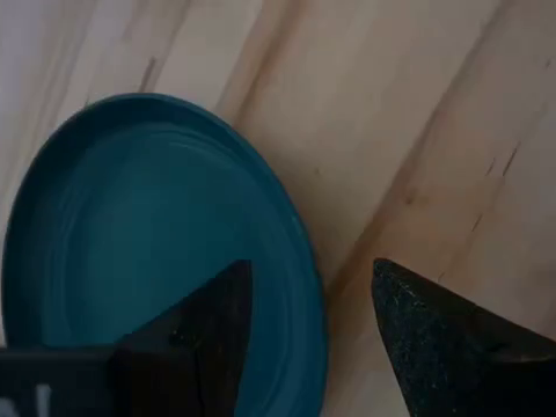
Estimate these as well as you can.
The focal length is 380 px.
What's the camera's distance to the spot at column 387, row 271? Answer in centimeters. 9.3
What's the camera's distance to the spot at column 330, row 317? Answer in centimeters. 17.1
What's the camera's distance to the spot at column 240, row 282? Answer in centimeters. 8.9
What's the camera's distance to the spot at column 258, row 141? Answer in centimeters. 18.5
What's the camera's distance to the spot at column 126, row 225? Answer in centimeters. 20.8
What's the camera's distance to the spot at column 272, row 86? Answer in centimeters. 18.1
